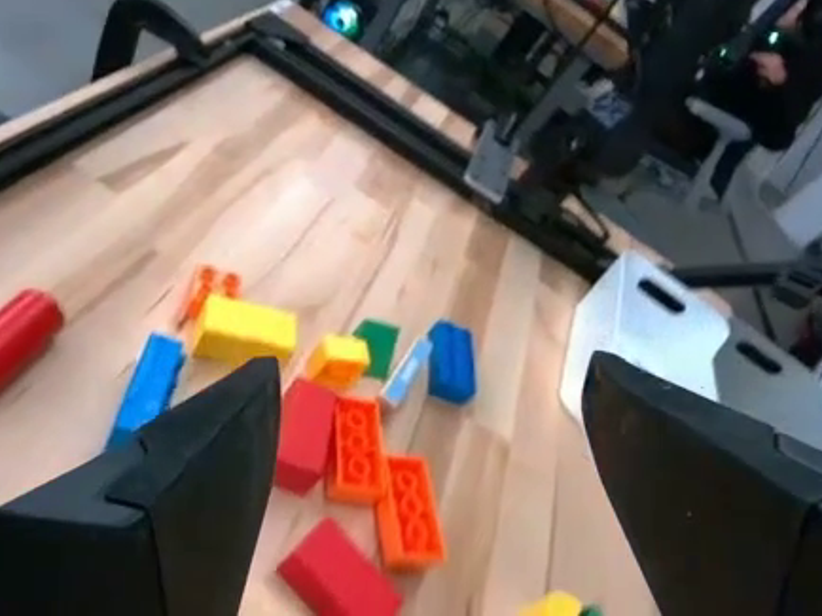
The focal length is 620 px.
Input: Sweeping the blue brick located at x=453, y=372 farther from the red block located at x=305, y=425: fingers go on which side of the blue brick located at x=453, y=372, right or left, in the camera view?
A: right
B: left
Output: B
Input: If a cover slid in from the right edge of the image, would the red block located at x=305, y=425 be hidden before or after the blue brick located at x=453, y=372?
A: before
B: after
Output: B
